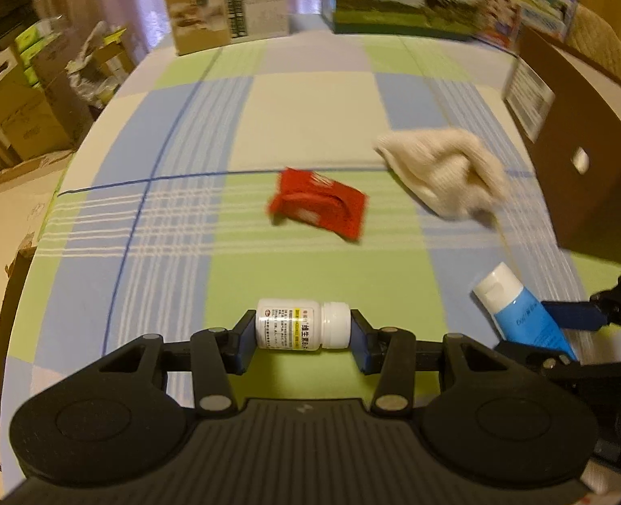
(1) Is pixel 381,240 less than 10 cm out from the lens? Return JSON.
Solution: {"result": false}
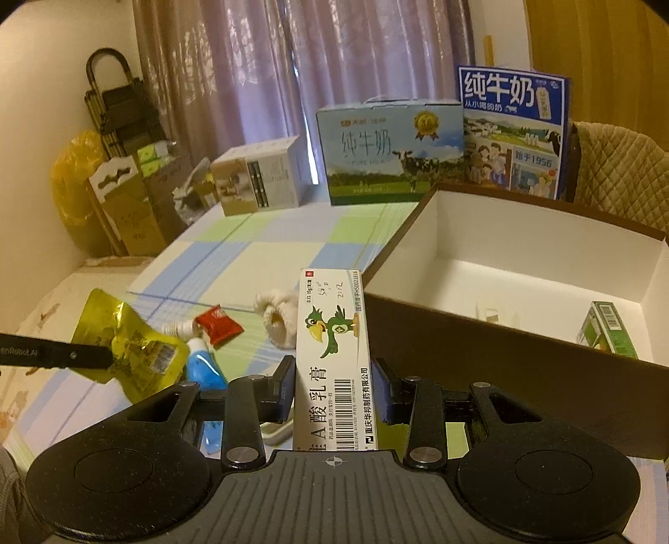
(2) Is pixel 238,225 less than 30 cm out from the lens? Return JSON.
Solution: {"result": false}
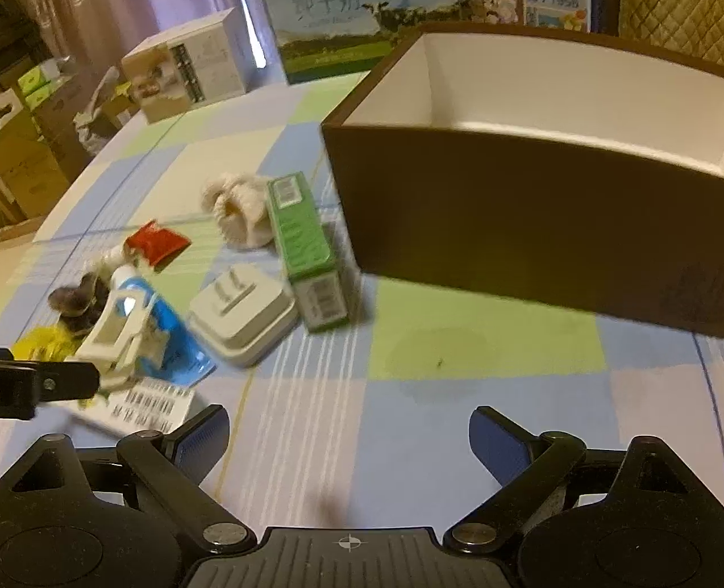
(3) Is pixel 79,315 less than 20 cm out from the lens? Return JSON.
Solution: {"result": false}
